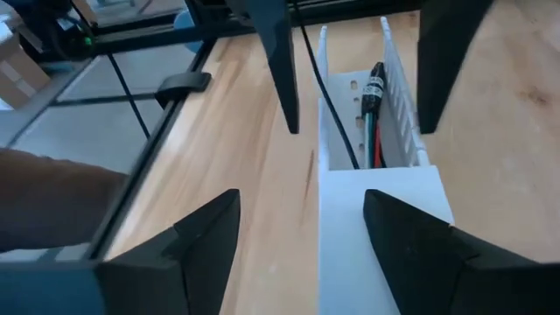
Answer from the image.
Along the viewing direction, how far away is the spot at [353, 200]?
119 mm
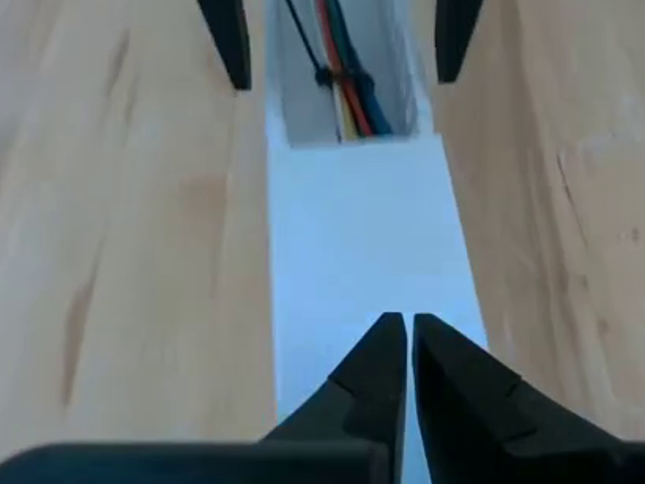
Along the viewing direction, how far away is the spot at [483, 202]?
195 mm
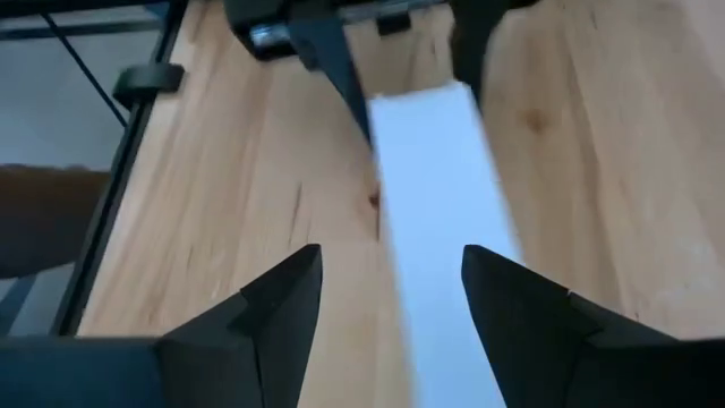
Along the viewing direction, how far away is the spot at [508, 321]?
82 mm
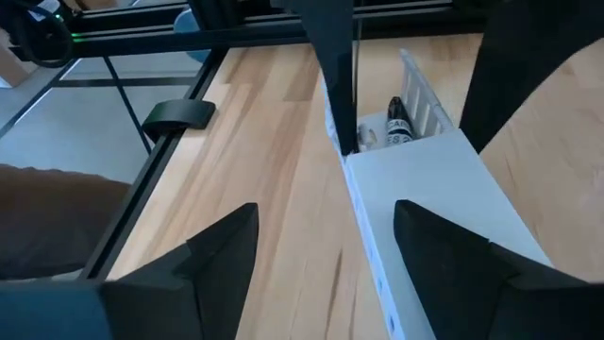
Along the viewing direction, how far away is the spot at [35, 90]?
1598 mm
